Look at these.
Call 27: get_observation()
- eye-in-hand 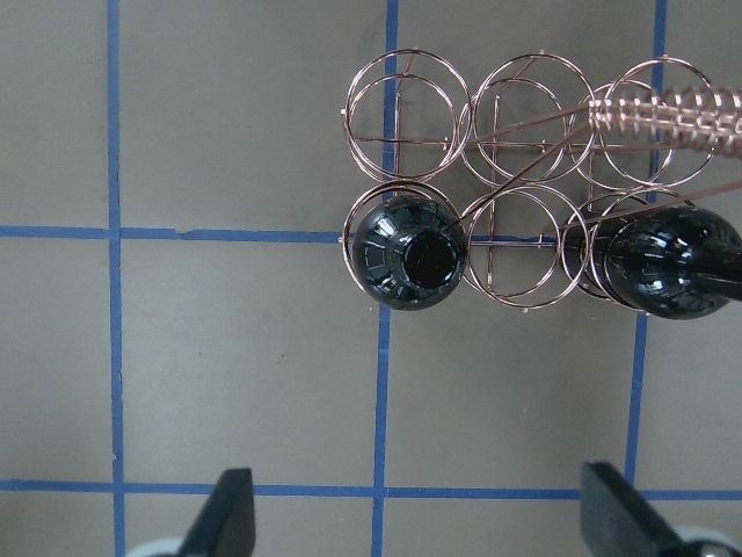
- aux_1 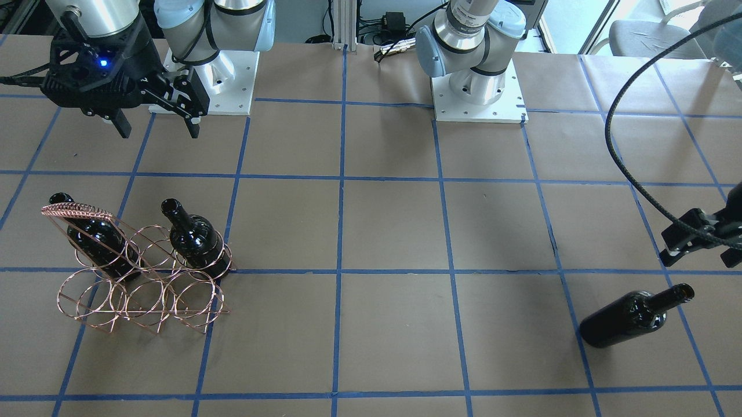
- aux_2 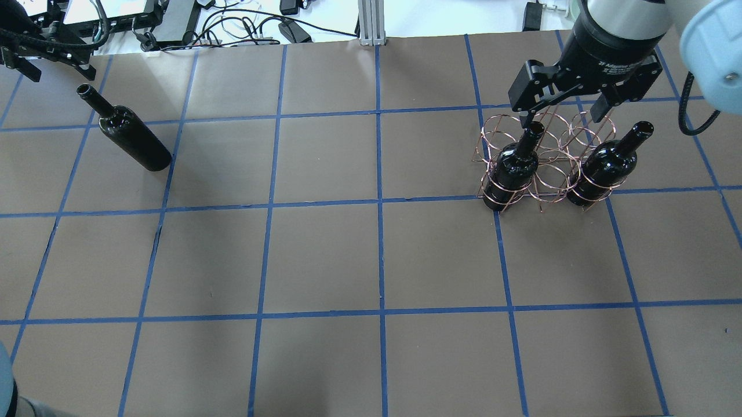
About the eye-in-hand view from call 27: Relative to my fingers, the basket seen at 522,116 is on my right.
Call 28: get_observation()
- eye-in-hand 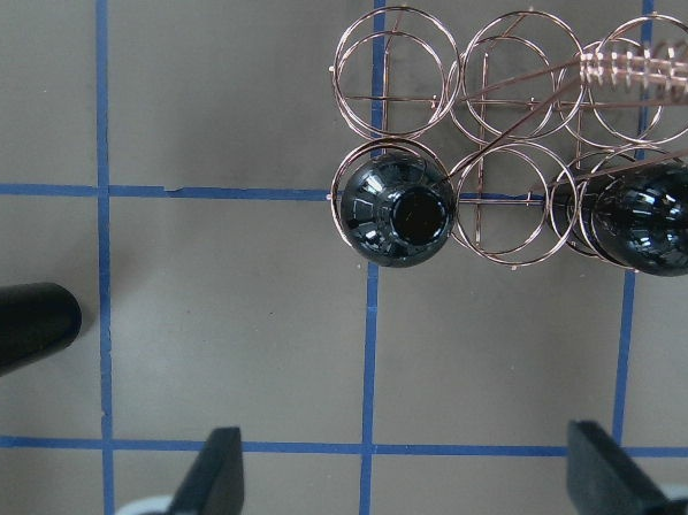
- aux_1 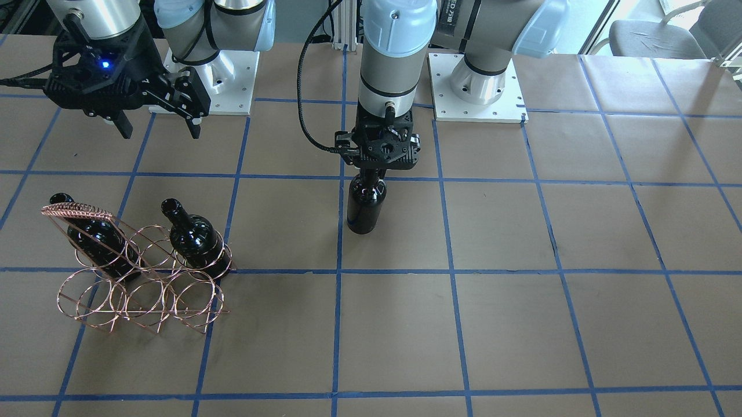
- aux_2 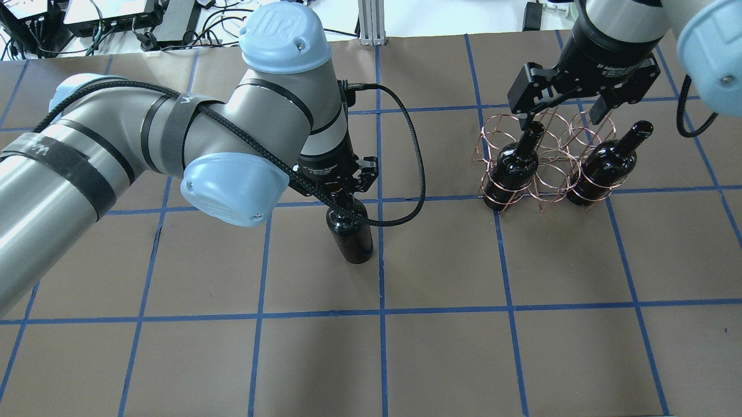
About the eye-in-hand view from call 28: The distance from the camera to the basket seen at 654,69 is 16.0 cm.
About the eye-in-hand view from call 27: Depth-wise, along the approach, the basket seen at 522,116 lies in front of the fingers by 33.4 cm.
